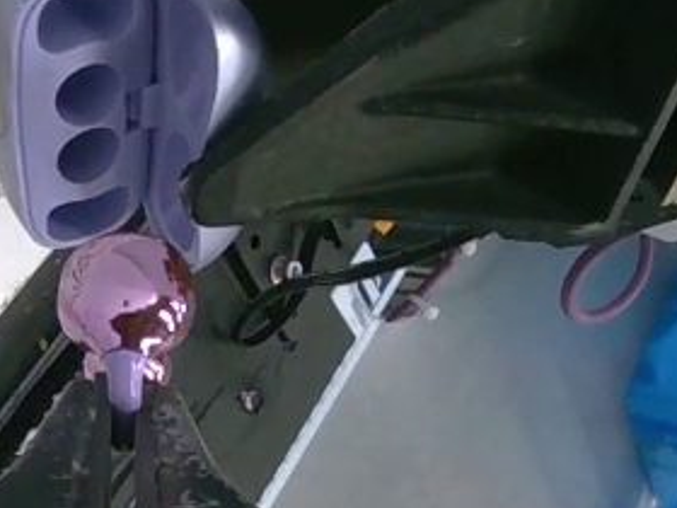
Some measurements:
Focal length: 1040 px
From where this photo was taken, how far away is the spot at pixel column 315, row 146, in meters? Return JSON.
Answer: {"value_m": 0.183}
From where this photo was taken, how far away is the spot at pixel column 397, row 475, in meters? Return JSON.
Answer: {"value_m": 0.532}
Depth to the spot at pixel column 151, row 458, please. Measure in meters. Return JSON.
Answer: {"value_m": 0.109}
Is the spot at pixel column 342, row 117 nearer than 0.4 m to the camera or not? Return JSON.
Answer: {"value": true}
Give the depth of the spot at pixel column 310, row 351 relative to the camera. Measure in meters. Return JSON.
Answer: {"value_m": 0.457}
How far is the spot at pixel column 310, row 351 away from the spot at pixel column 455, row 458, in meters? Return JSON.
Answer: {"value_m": 0.160}
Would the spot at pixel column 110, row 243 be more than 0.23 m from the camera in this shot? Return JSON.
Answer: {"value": false}
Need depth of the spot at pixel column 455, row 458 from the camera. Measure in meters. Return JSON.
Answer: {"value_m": 0.582}
